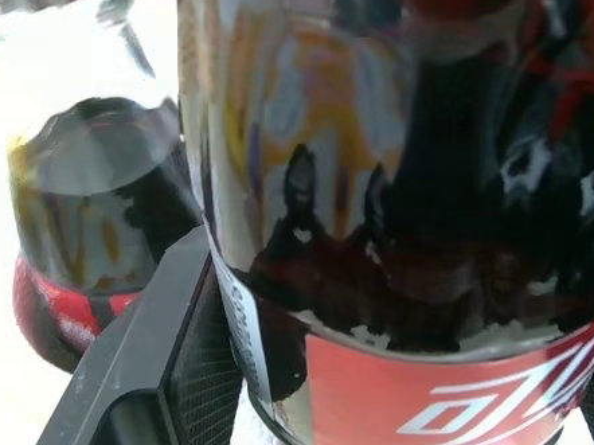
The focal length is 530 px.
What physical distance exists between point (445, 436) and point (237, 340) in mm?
28

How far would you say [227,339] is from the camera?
7.4 centimetres

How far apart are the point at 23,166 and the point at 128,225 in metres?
0.026

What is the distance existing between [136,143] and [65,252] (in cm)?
3.2

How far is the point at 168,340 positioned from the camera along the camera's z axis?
65 millimetres

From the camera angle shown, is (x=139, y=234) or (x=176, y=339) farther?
(x=139, y=234)

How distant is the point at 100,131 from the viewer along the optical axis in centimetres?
12.0

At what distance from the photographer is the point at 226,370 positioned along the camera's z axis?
7.4 cm

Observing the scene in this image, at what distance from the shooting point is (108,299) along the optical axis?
140 mm

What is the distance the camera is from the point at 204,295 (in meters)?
0.071

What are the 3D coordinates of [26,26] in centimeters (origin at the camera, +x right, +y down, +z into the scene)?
(-4.7, -3.4, 9.4)

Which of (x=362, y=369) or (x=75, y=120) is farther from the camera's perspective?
(x=75, y=120)

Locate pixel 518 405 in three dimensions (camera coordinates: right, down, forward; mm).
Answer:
(25, 21, 59)

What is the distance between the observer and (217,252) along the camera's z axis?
0.062 meters

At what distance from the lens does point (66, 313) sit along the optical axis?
0.476ft

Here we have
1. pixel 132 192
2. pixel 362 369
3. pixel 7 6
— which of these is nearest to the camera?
pixel 362 369

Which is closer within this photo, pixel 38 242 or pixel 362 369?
pixel 362 369

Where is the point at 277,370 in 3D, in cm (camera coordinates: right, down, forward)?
(-0.2, 1.7, 6.4)

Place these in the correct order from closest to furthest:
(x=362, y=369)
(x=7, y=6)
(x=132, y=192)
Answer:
(x=362, y=369)
(x=7, y=6)
(x=132, y=192)

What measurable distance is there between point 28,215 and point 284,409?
9.1cm

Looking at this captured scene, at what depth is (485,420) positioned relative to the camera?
0.060 meters

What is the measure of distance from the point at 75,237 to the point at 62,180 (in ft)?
0.048
